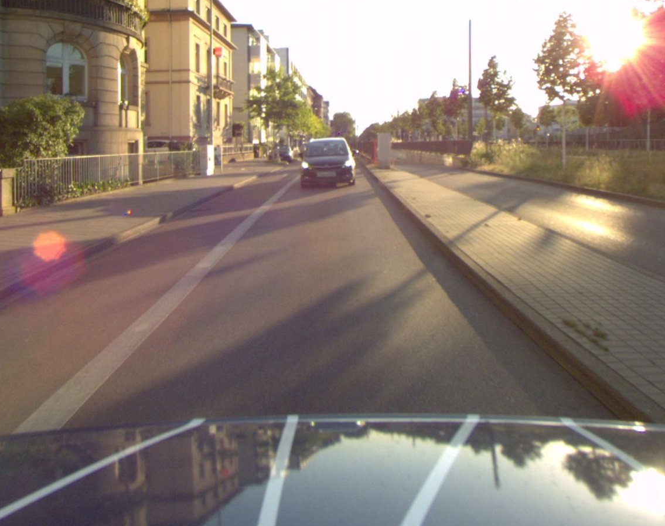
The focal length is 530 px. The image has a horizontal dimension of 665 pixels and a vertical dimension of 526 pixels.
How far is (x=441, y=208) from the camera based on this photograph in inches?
453

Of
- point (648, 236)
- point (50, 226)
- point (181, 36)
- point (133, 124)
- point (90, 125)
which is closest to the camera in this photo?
point (648, 236)

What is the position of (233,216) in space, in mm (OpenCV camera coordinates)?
(-2331, -1098, 12234)

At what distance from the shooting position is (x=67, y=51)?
51.5ft

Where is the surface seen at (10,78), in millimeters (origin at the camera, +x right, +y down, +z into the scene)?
(-9756, -5425, 14632)

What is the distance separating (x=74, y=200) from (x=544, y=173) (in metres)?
16.4

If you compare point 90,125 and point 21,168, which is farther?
point 90,125

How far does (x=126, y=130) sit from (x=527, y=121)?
62699 millimetres

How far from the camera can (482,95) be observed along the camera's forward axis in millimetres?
30576

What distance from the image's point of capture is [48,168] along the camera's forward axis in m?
11.7

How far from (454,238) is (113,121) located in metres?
13.7

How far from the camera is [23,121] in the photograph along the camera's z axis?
10843 millimetres

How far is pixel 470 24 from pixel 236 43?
85.8 ft

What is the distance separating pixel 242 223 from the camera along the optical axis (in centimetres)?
1124

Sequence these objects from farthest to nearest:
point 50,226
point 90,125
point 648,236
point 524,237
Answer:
1. point 90,125
2. point 50,226
3. point 648,236
4. point 524,237

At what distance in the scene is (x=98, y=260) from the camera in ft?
26.3

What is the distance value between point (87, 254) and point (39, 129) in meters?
4.80

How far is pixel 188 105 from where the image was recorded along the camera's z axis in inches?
1307

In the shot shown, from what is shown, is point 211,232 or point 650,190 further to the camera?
point 650,190

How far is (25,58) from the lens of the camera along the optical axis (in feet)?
47.9

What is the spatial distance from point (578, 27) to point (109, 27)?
17.6m

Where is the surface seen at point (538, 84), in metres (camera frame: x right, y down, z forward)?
(8.34, -7.26, 21.41)

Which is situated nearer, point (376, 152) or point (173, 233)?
point (173, 233)
